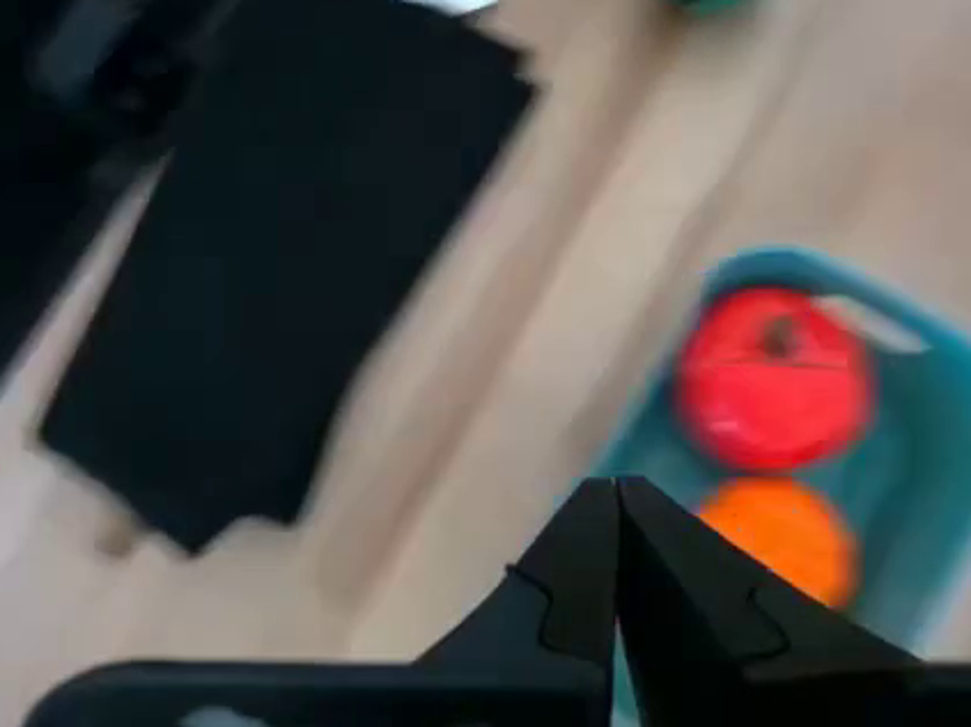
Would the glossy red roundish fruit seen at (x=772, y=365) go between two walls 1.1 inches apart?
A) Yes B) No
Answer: B
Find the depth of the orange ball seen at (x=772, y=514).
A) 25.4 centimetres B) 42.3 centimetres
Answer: A
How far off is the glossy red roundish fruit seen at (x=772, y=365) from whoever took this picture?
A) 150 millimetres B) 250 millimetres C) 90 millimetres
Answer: B
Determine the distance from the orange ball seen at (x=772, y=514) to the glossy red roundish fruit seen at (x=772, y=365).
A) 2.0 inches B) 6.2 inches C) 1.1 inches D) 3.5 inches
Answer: A
